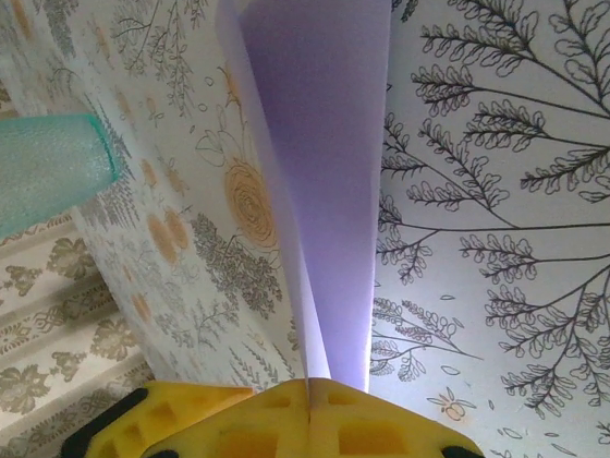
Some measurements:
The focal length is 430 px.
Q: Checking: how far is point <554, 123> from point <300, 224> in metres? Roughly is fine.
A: 0.09
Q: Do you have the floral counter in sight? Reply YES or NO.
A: YES
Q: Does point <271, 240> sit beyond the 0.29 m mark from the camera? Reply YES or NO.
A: NO
